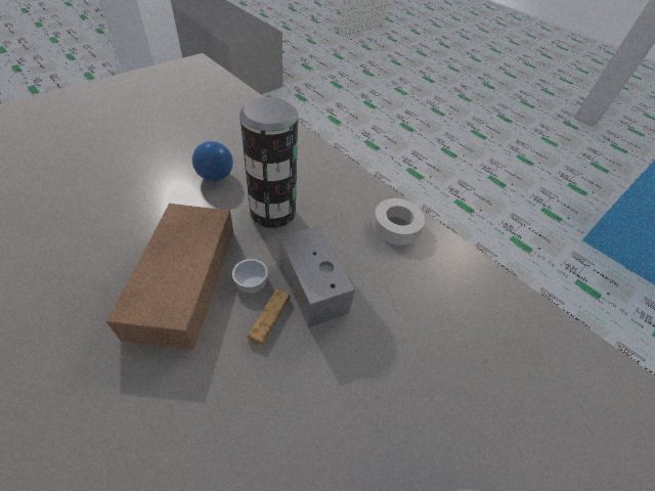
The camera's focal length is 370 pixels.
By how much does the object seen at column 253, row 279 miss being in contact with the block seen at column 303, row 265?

17 mm.

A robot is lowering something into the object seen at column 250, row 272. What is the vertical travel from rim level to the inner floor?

11 mm.

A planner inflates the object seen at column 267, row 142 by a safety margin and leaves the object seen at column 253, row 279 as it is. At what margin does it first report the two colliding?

54 mm.

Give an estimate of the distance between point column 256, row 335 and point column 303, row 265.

75 mm.

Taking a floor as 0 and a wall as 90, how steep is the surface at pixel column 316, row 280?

0°.

